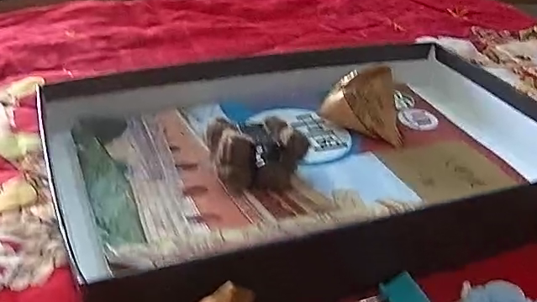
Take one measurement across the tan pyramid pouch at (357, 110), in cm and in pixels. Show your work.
Real span: about 5.1 cm
Opposite edges: (321, 115), (396, 105)
Apparent span = sqrt((396 - 321)^2 + (115 - 105)^2) = 76 px
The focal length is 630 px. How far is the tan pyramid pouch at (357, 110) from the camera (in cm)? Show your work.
Distance = focal length * real span / apparent span = 630 * 5.1 / 76 = 42.3 cm
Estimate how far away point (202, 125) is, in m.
0.419
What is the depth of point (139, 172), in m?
0.368
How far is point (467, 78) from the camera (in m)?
0.456
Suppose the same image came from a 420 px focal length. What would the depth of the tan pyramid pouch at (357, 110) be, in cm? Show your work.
Distance = focal length * real span / apparent span = 420 * 5.1 / 76 = 28.2 cm
